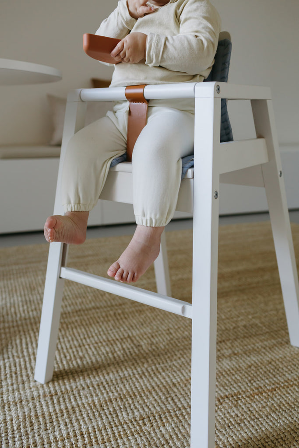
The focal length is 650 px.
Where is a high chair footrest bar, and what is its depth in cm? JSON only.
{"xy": [128, 292], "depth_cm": 138.0}
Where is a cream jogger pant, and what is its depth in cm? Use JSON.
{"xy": [145, 162], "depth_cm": 131.1}
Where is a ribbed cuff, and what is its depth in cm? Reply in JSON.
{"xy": [151, 222], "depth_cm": 131.6}
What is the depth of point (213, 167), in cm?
126.2
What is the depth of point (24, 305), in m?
2.018
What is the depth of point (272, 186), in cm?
162.8
